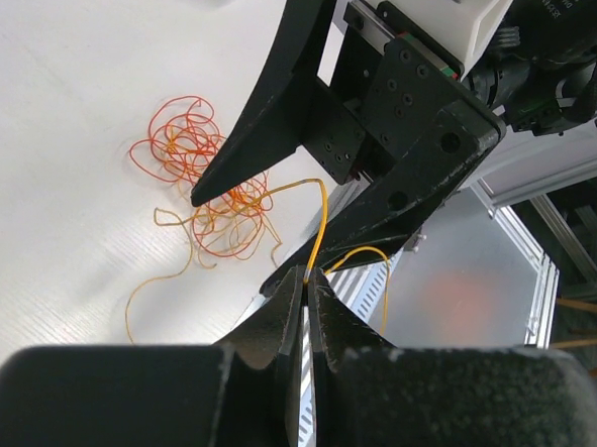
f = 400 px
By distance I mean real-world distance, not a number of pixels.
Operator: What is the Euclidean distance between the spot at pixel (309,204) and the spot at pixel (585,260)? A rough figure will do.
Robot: roughly 2.55 metres
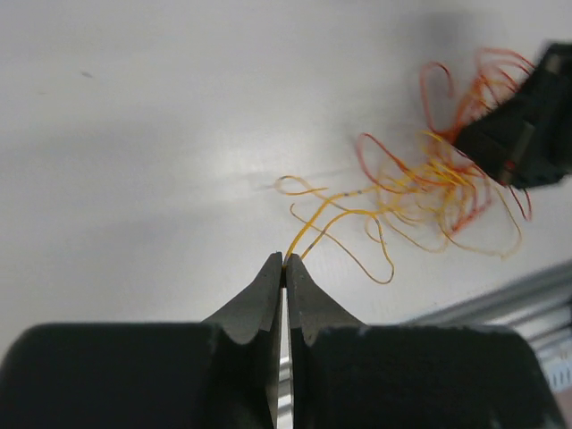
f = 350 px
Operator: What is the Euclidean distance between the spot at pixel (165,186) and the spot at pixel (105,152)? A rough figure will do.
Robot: roughly 0.05 metres
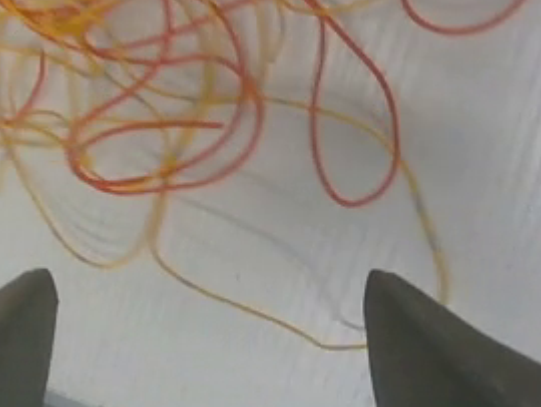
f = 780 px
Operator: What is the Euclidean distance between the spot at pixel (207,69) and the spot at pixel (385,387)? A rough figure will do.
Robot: roughly 0.16 metres
